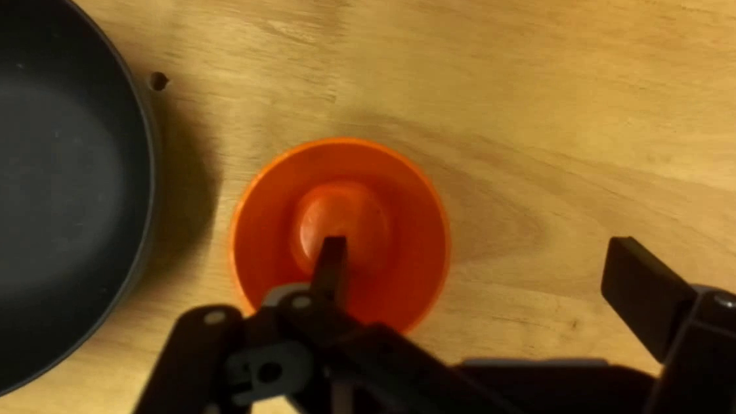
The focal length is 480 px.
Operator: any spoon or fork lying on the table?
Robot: No, no cutlery in view.
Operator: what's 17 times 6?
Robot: 17 times 6 is 102.
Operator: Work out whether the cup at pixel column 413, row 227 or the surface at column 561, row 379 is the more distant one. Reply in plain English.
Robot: I think the cup at pixel column 413, row 227.
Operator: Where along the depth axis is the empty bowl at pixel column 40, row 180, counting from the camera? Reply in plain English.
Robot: It's roughly 24.4 cm from the lens.
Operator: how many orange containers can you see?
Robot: There is one orange container.
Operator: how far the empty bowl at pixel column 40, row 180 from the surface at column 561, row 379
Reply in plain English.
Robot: Around 25.5 cm.
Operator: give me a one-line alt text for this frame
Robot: A gripper reaches over a round orange container on a wooden surface, with a dark round dish partly visible at the left.
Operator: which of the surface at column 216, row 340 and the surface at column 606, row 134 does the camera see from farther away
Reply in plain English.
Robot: The surface at column 606, row 134 lies farther out.
